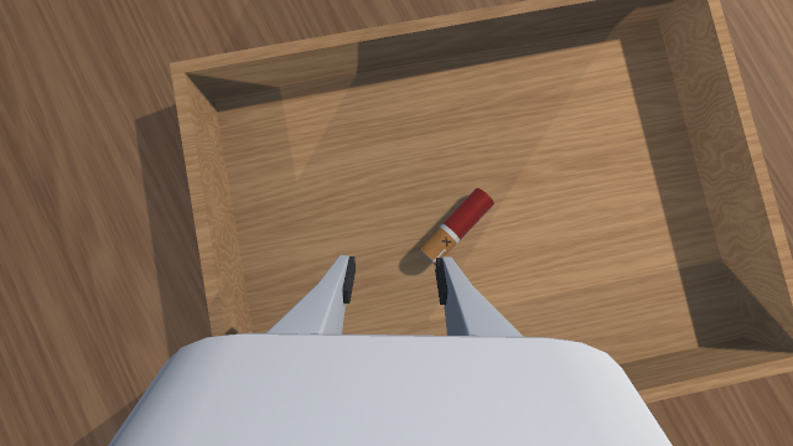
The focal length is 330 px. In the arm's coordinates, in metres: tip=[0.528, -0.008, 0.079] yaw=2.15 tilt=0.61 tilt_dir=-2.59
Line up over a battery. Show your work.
Battery: pixel (456, 226)
Going straight down, the gripper lands at: (393, 257)
Gap right in the image ≈ 0.035 m
Gap up in the image ≈ 0.019 m
Image right, in the arm's axes = (cos(yaw), sin(yaw)) = (cos(2.15), sin(2.15)) = (-0.547, 0.837)
Image up, in the arm's axes = (-sin(yaw), cos(yaw)) = (-0.837, -0.547)
Move = gap right * image right + gap up * image up = 0.035 * (-0.547, 0.837) + 0.019 * (-0.837, -0.547) = (-0.035, 0.019) m
Goal = tip + move = (0.528, -0.008) + (-0.035, 0.019) = (0.493, 0.011) m
Distance to move = sqrt((-0.035)^2 + 0.019^2) = 0.040 m
Lined up to begin with (within 0.02 m)? 0.040 >= 0.02, so no
